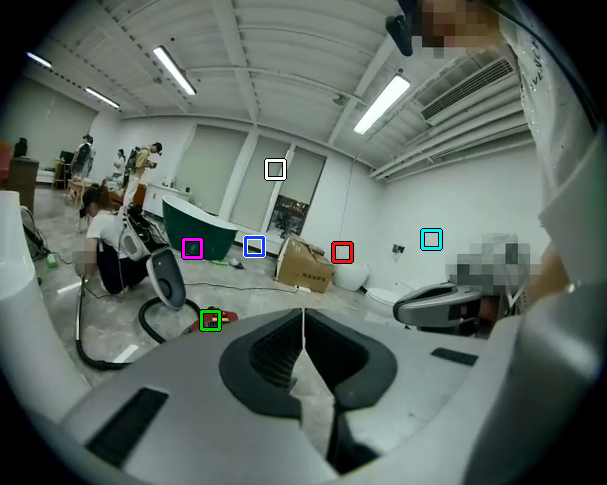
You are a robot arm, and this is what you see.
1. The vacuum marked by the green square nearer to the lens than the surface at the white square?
Yes.
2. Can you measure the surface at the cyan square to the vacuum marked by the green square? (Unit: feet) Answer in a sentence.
My estimate is 8.0 feet.
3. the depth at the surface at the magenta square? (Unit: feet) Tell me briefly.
5.4 feet from the camera.
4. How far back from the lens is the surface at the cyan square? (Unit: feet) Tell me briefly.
Close to 5.2 feet.
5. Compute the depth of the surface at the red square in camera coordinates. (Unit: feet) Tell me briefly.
Roughly 10.4 feet.
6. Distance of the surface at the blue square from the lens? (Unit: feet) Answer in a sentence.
It's roughly 9.9 feet from the lens.
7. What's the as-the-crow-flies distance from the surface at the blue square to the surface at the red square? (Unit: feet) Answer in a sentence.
That's roughly 6.4 feet.
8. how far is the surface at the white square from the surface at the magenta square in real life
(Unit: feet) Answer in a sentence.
It's about 7.6 feet.
